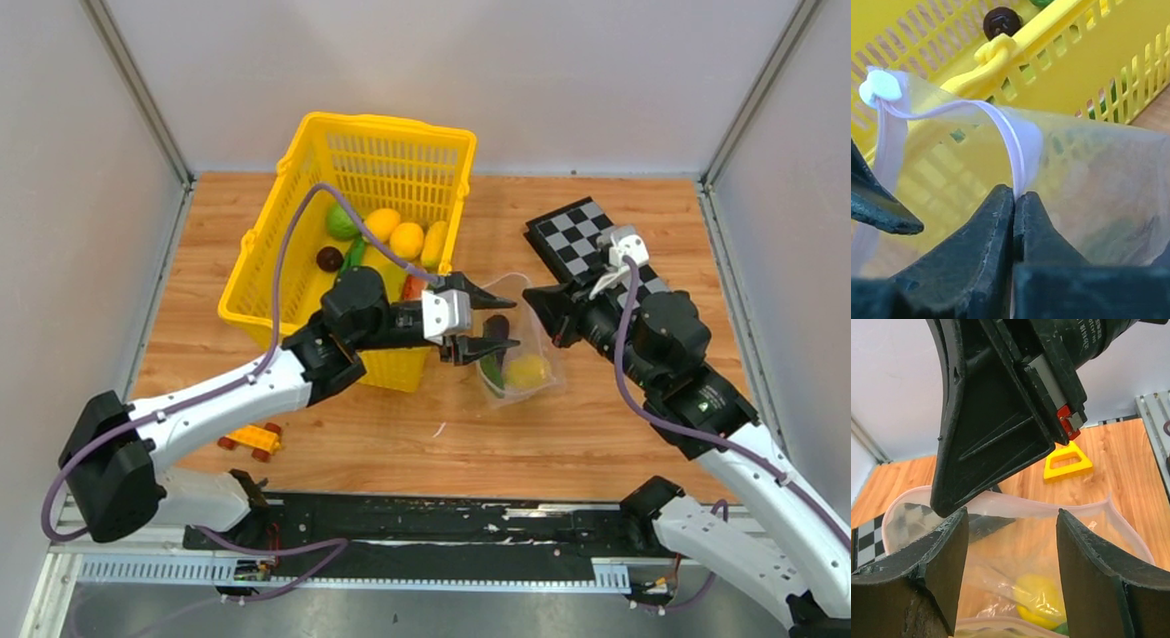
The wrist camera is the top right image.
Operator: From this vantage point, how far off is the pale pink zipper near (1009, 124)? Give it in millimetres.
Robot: 142 millimetres
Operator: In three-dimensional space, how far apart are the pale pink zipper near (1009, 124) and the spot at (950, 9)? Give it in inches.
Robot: 19.0 inches
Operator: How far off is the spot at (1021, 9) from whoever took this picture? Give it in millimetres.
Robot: 641 millimetres
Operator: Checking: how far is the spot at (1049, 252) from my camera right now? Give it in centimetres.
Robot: 9.2 centimetres
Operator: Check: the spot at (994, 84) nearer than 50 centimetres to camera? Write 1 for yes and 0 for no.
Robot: 1
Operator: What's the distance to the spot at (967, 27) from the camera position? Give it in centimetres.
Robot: 61.4 centimetres
